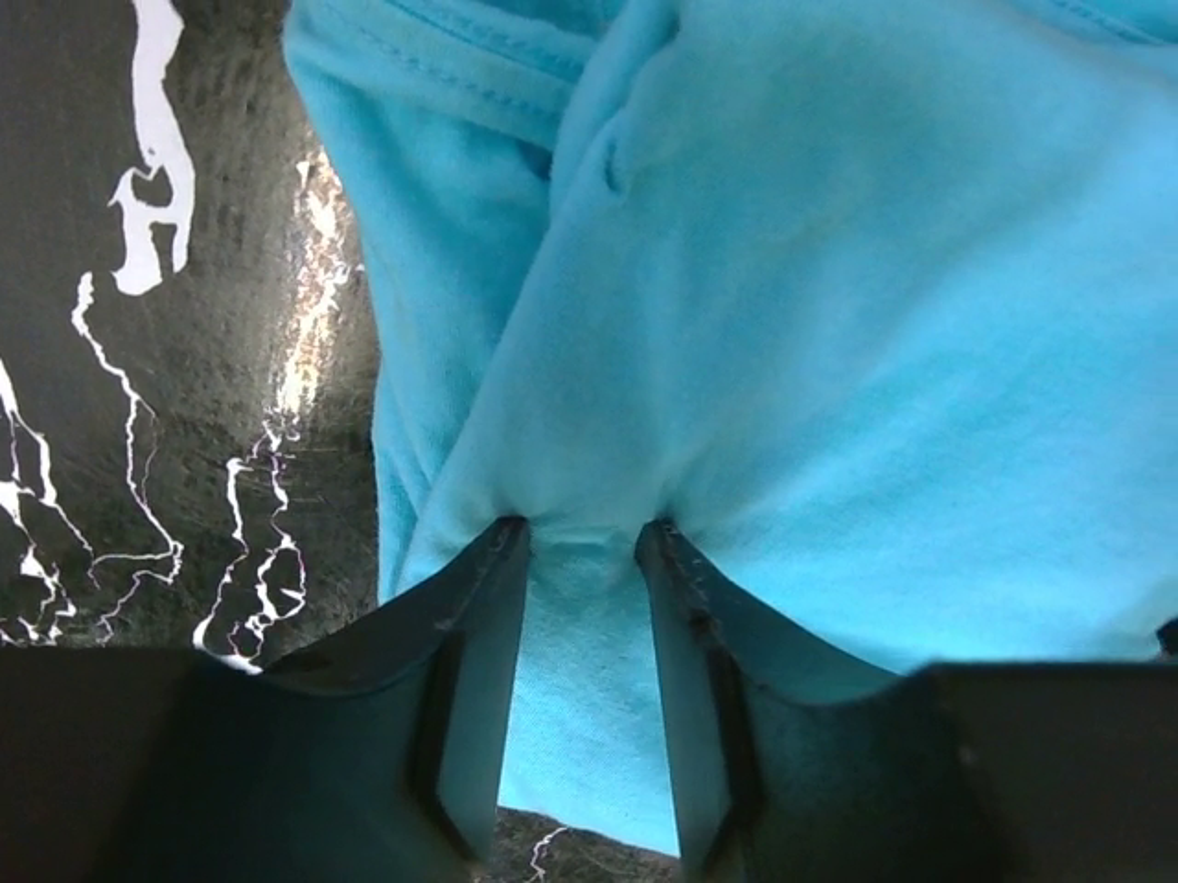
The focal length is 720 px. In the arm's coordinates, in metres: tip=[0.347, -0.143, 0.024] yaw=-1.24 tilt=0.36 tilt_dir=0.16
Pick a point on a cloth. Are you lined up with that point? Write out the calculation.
Cloth: pixel (803, 280)
Where the gripper would land: (582, 541)
Error right in the image ≈ 0.036 m
Error up in the image ≈ 0.058 m
Image right, in the arm's axes = (cos(yaw), sin(yaw)) = (cos(-1.24), sin(-1.24)) = (0.325, -0.946)
Image up, in the arm's axes = (-sin(yaw), cos(yaw)) = (0.946, 0.325)
Move = error right × image right + error up × image up = 0.036 × (0.325, -0.946) + 0.058 × (0.946, 0.325) = (0.067, -0.015) m
Goal = tip + move = (0.347, -0.143) + (0.067, -0.015) = (0.414, -0.158) m
Length of the move = √(0.067² + (-0.015)²) = 0.069 m
Lined up (within 0.02 m)? 0.069 ≥ 0.02, so no
